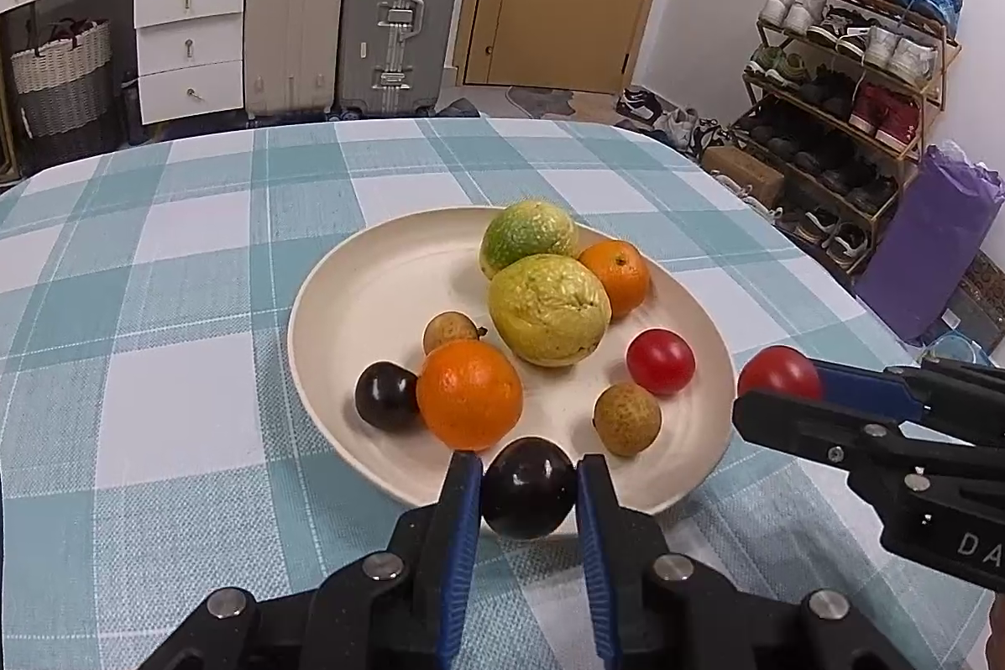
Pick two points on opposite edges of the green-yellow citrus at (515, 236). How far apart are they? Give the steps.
True size ≈ 4.8 cm
Opposite edges: (480, 246), (574, 221)
Size in pixels = √((574 - 480)² + (246 - 221)²) = 97 px
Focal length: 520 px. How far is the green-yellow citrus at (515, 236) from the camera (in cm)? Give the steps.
Distance = focal length · true size / size in pixels = 520 · 4.8 / 97 = 25.7 cm
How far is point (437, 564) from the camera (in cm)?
7.8
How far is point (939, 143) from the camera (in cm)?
114.6
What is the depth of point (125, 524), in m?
0.137
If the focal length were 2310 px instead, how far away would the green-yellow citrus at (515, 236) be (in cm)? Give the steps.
Distance = focal length · true size / size in pixels = 2310 · 4.8 / 97 = 114.3 cm
